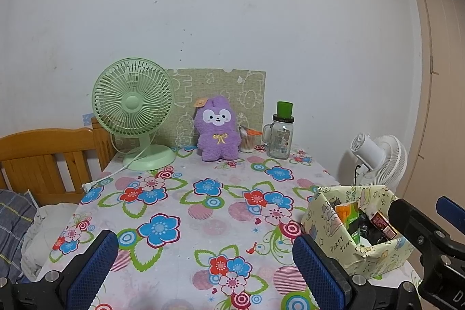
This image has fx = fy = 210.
- need width of the purple plush toy
Tell me briefly.
- Probably around 12.6 cm.
- which one closer to camera, the white fan at <383, 156> or the yellow cartoon paper box? Tell me briefly.
- The yellow cartoon paper box sits closer.
- Of the green desk fan at <132, 95> and the purple plush toy, which is a longer way from the camera? Tell me briefly.
- The purple plush toy, I'd say.
- What's the depth of the green lid in this frame? Tell me briefly.
- 61.7 cm or so.
